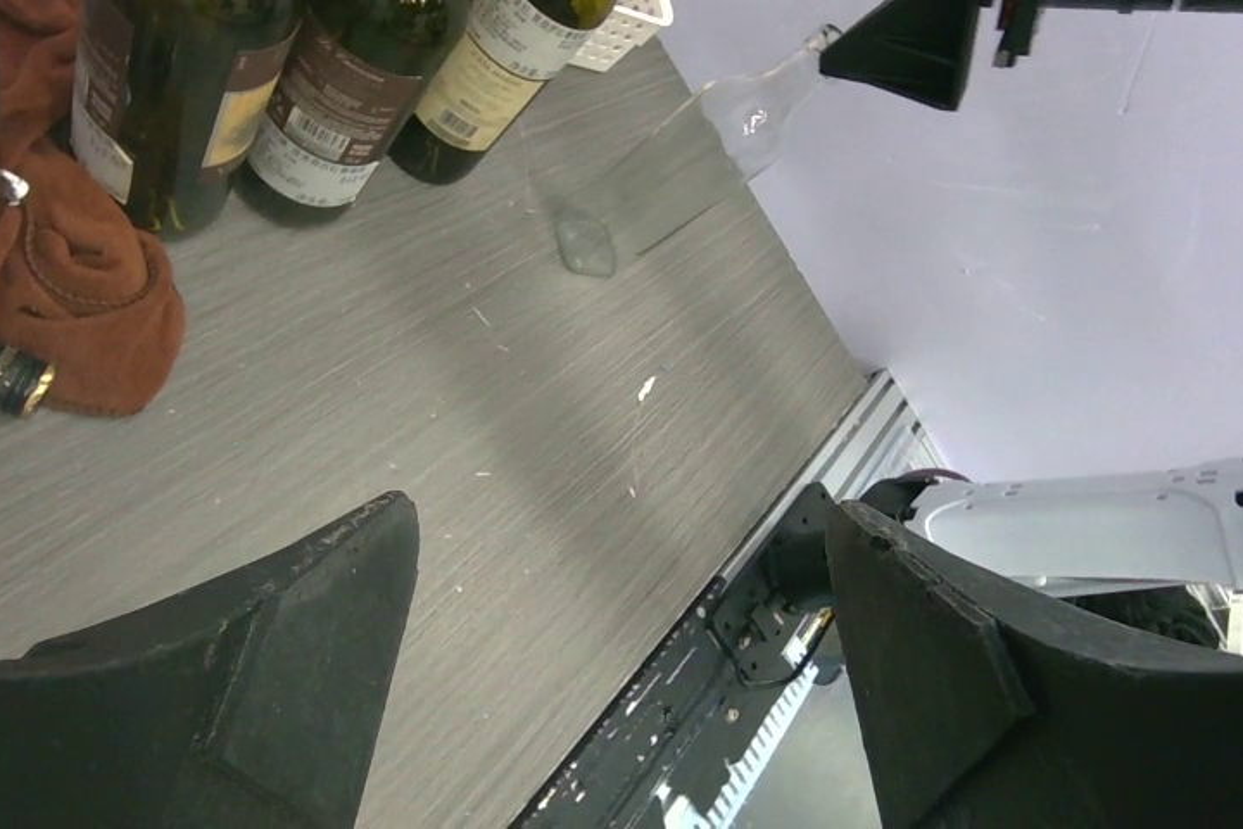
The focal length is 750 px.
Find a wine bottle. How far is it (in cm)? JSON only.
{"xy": [182, 59], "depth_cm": 29.1}
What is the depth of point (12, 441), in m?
0.350
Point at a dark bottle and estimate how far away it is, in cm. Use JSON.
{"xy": [375, 44], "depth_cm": 33.3}
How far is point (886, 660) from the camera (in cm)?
11.1
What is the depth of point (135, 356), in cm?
37.5
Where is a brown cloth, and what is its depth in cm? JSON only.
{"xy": [64, 292], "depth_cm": 35.2}
